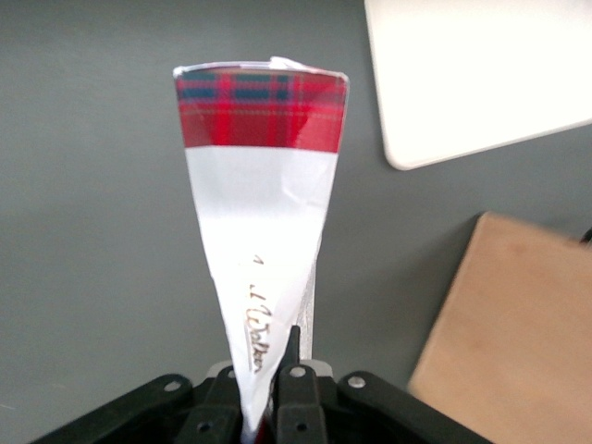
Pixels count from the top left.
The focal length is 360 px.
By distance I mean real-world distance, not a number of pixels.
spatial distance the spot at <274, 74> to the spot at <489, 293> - 56 centimeters
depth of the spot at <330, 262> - 58 centimeters
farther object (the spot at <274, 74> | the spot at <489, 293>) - The spot at <489, 293>
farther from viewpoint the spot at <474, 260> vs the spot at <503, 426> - The spot at <474, 260>
